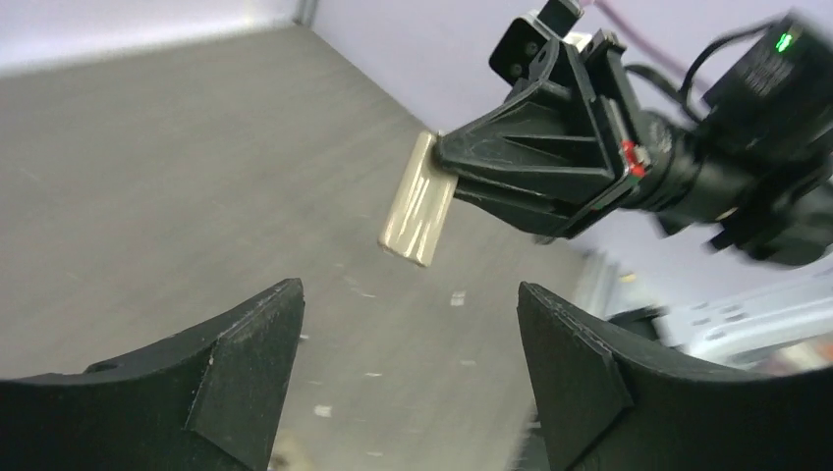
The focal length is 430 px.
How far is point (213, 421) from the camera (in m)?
0.084
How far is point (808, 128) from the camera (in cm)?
20.9
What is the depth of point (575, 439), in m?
0.096
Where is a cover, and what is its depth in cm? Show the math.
Position in the image: (417, 201)
Edge pixels: (397, 188), (448, 207)
Span in pixels = sqrt((448 - 397)^2 + (207 - 188)^2) = 54 px
Real span ≈ 2.2 cm
Depth = focal length * real span / span in pixels = 430 * 2.2 / 54 = 17.5 cm
